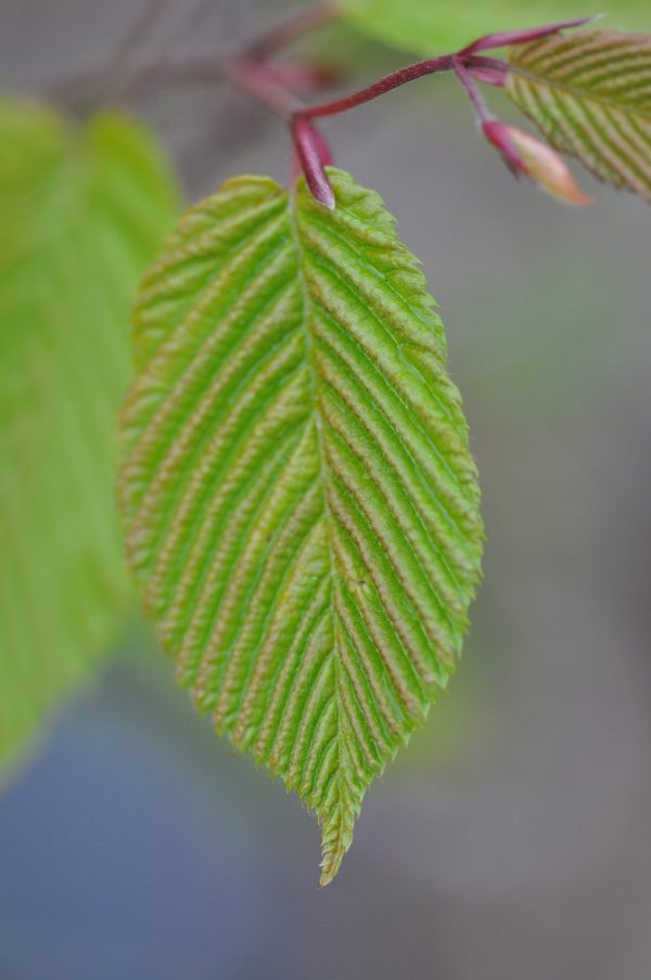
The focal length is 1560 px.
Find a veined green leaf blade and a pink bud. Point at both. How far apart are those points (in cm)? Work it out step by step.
Veined green leaf blade: pixel (300, 484), depth ≈ 13.0 cm
Pink bud: pixel (535, 162), depth ≈ 12.5 cm
Gap in the image plane ≈ 3.2 cm
Depth gap = 13.0 - 12.5 = 0.5 cm
Distance = sqrt(gap in the image plane^2 + depth gap^2) = sqrt(3.2^2 + 0.5^2) = 3.2 cm
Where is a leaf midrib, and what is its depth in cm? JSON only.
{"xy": [326, 501], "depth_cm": 12.9}
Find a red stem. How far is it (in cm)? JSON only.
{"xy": [379, 88], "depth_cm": 11.5}
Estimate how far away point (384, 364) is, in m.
0.12
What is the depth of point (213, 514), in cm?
13.6
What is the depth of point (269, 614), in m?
0.13
